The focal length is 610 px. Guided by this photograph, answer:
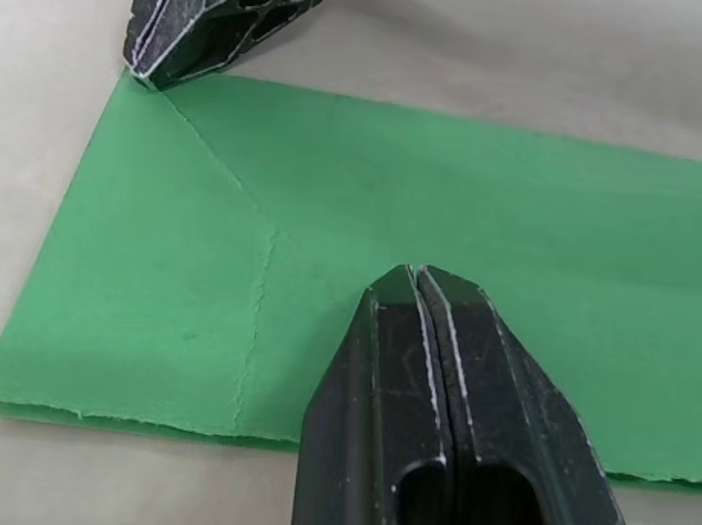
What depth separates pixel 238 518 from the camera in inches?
3.13

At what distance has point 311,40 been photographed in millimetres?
131

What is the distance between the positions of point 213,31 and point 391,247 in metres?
0.05

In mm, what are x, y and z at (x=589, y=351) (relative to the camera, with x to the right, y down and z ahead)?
(39, 15, 98)

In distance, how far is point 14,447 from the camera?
0.08 m

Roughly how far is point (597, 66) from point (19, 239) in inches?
5.27

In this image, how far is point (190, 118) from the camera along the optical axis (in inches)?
4.48

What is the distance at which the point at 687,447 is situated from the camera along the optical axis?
9.2cm

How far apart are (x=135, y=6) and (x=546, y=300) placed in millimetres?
91

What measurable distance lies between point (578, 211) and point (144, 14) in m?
0.09

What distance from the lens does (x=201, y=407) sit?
8.5 cm

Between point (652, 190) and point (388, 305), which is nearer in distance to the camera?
point (388, 305)

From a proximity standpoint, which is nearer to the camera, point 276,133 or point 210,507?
point 210,507

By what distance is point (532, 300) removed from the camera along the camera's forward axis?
0.10m

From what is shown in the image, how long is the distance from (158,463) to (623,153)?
11.0cm

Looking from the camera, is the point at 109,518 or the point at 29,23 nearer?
the point at 109,518

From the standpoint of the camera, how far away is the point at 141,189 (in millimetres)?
104

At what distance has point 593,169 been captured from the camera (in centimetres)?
12.5

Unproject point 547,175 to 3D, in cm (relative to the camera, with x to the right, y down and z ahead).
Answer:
(4.0, -1.8, 12.2)

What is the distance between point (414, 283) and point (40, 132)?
75 millimetres

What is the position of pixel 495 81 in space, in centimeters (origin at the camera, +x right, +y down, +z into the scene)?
(3.4, -4.2, 13.8)
